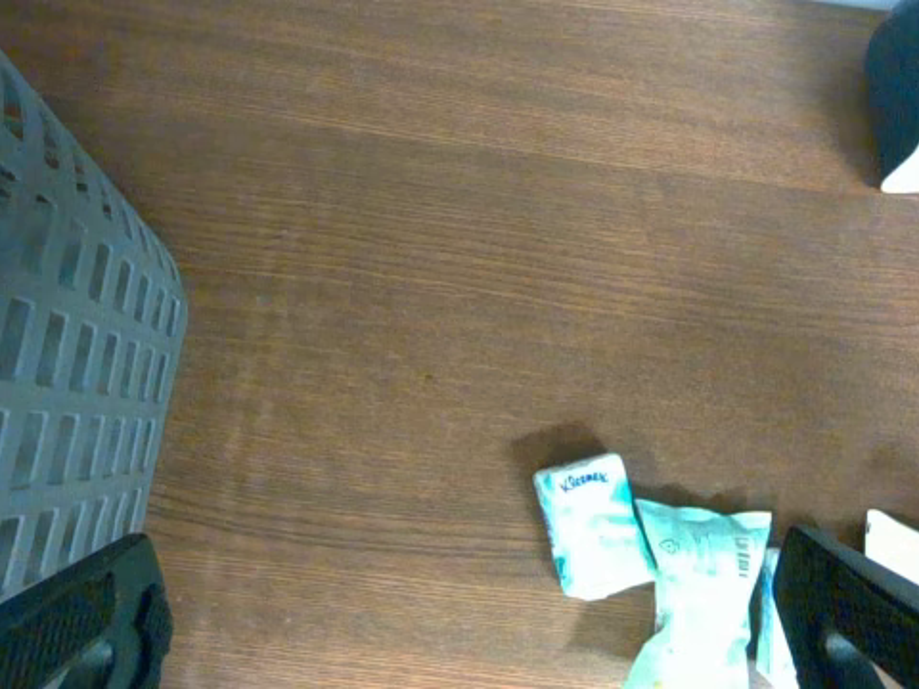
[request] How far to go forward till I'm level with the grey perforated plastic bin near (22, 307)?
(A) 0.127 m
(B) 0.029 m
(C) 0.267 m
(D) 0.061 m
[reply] (A) 0.127 m
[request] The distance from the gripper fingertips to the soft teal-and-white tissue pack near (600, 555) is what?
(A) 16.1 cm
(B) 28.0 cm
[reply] (B) 28.0 cm
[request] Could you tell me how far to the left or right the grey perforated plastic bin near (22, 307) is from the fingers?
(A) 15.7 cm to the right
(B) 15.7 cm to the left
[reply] (B) 15.7 cm to the left
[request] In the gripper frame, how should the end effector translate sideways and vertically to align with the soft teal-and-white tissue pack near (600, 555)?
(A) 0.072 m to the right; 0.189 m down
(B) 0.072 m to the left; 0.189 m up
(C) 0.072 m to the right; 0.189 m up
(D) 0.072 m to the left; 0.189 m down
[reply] (A) 0.072 m to the right; 0.189 m down
